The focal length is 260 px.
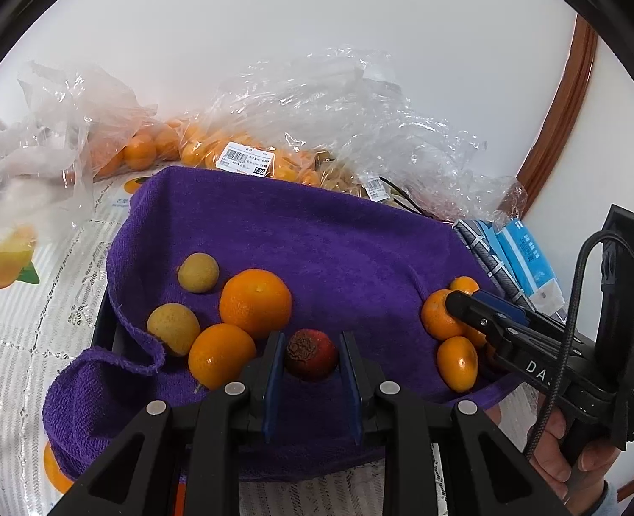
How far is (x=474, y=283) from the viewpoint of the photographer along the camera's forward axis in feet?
0.75

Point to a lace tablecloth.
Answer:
[14, 342]

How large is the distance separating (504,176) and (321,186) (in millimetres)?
518

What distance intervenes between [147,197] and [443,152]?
0.41m

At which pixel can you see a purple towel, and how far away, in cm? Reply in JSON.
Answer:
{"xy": [315, 248], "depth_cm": 22.2}

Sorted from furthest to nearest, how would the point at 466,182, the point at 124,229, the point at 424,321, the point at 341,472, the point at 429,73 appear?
the point at 466,182 → the point at 429,73 → the point at 424,321 → the point at 124,229 → the point at 341,472

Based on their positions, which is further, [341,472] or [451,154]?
[451,154]

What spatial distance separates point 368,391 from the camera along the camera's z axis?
0.07m

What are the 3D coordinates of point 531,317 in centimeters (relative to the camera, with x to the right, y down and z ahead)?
(17.4, 4.5, 15.3)

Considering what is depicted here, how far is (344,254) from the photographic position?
23.1cm

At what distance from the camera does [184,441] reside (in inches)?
2.32

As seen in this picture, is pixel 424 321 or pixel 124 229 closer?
pixel 124 229

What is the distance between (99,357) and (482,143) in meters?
0.48

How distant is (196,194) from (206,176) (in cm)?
1.8

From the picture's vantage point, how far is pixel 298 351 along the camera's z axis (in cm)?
10.8

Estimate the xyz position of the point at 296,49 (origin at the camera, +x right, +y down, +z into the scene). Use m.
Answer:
(-0.026, -0.283, 0.267)

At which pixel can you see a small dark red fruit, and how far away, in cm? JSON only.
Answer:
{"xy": [310, 352], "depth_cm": 10.7}

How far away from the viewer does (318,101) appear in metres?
0.31

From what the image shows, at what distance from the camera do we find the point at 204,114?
0.27m

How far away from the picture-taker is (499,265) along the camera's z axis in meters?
0.26
